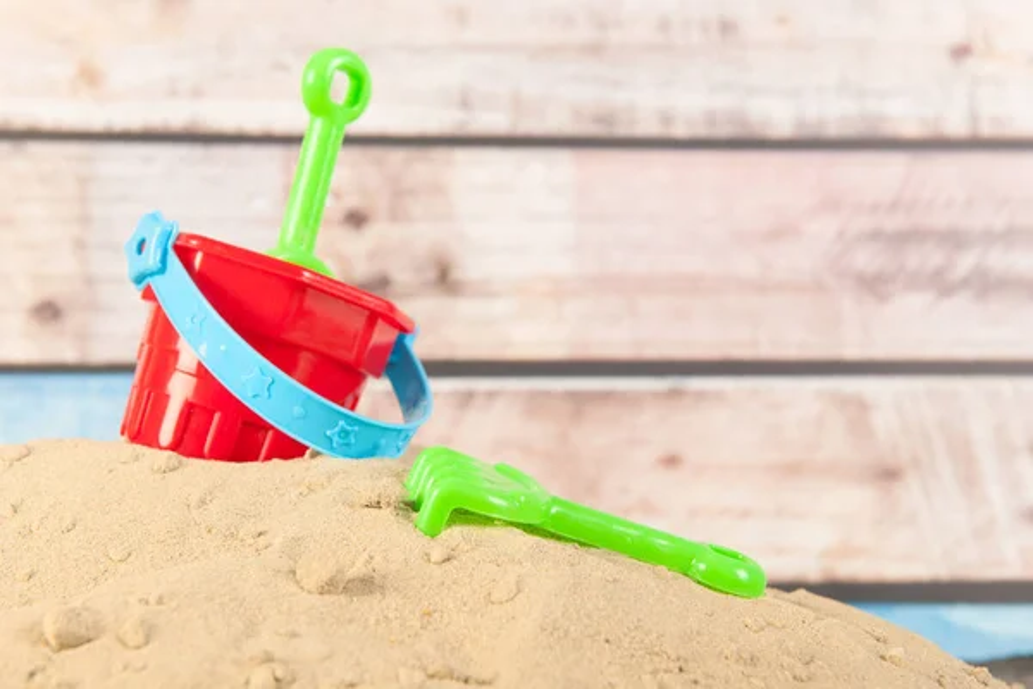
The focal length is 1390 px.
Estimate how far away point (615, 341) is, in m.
0.693
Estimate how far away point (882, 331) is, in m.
0.697
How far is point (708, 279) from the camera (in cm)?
69.4
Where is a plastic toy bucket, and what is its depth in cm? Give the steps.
Location: (274, 329)
Opposite edges: (126, 405), (388, 302)
Size in the image = √((388 − 126)² + (405 − 302)²) = 282 px
Actual size ≈ 10.5 cm
Distance = focal length × actual size / size in the image = 1390 × 10.5 / 282 = 51.8 cm
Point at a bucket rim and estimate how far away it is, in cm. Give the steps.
Location: (300, 278)
Opposite edges: (179, 233), (415, 326)
Size in the image = √((415 − 179)² + (326 − 233)²) = 254 px
Actual size ≈ 9.3 cm
Distance = focal length × actual size / size in the image = 1390 × 9.3 / 254 = 50.9 cm
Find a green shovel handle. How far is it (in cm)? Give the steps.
Location: (321, 150)
Opposite edges: (295, 262), (343, 50)
Size in the image = √((343 − 295)² + (262 − 50)²) = 217 px
Actual size ≈ 8.6 cm
Distance = focal length × actual size / size in the image = 1390 × 8.6 / 217 = 55.1 cm
